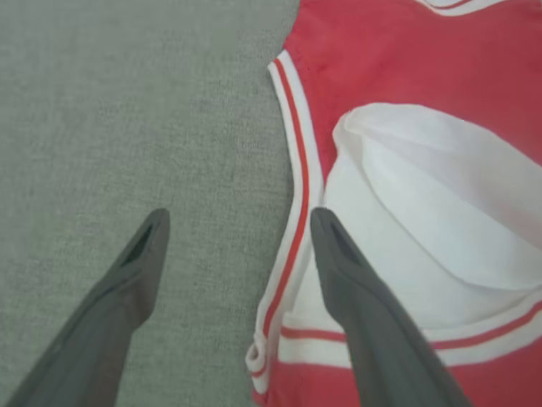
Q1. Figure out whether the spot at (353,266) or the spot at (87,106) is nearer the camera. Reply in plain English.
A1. The spot at (353,266) is nearer.

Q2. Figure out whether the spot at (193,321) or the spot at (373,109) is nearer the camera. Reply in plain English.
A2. The spot at (193,321) is nearer.

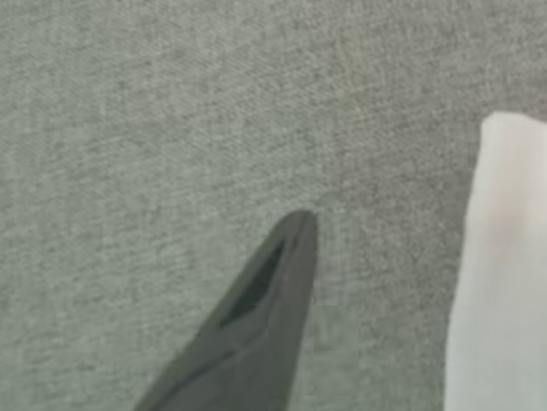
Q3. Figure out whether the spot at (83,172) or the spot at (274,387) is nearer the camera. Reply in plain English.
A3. The spot at (274,387) is nearer.

